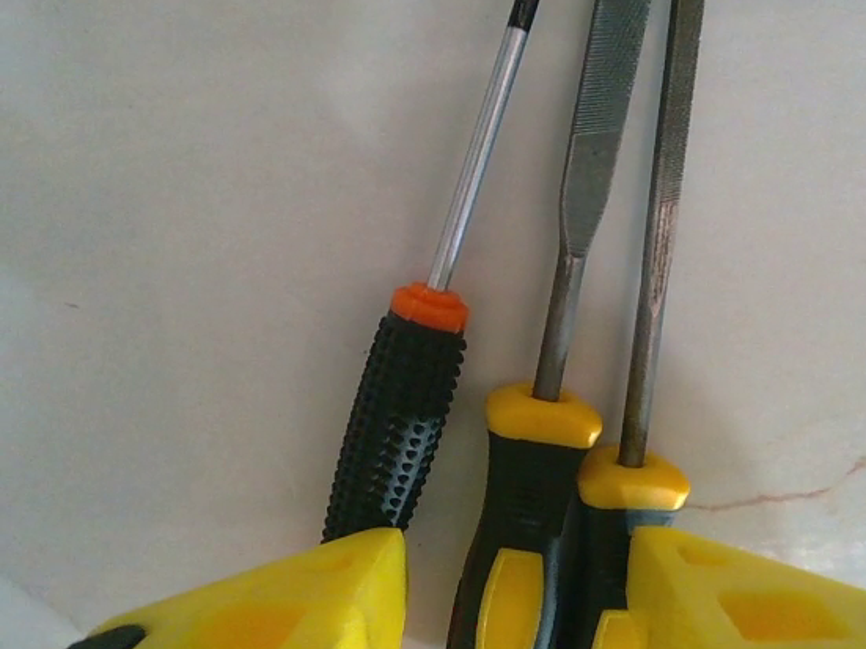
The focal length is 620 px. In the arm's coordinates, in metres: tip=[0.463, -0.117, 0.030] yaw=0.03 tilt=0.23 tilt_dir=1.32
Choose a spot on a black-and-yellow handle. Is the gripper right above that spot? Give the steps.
Black-and-yellow handle: at (539, 439)
Where the gripper would land: (514, 559)
Error right in the picture ≈ 0.005 m
Error up in the picture ≈ 0.019 m
Picture right, in the arm's axes = (cos(yaw), sin(yaw)) = (cos(0.03), sin(0.03)) = (1.000, 0.030)
Picture up, in the arm's axes = (-sin(yaw), cos(yaw)) = (-0.030, 1.000)
Move = error right × picture right + error up × picture up = 0.005 × (1.000, 0.030) + 0.019 × (-0.030, 1.000) = (0.004, 0.019) m
New position = tip + move = (0.463, -0.117) + (0.004, 0.019) = (0.467, -0.098) m
Distance to move = √(0.004² + 0.019²) = 0.019 m
Lined up (within 0.02 m)? 0.019 < 0.02, so yes
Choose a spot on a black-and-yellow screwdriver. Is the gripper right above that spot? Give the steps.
Black-and-yellow screwdriver: at (631, 487)
Where the gripper would land: (514, 559)
Error right in the picture ≈ 0.017 m
Error up in the picture ≈ 0.011 m
Picture right, in the arm's axes = (cos(yaw), sin(yaw)) = (cos(0.03), sin(0.03)) = (1.000, 0.030)
Picture up, in the arm's axes = (-sin(yaw), cos(yaw)) = (-0.030, 1.000)
Move = error right × picture right + error up × picture up = 0.017 × (1.000, 0.030) + 0.011 × (-0.030, 1.000) = (0.017, 0.012) m
New position = tip + move = (0.463, -0.117) + (0.017, 0.012) = (0.480, -0.105) m
Distance to move = √(0.017² + 0.012²) = 0.021 m
Lined up (within 0.02 m)? 0.021 ≥ 0.02, so no
